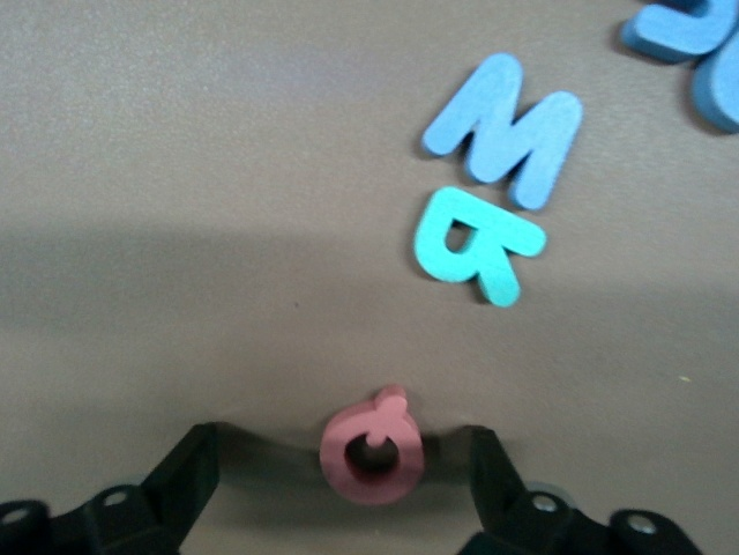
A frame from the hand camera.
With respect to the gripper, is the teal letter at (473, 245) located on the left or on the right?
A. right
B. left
A

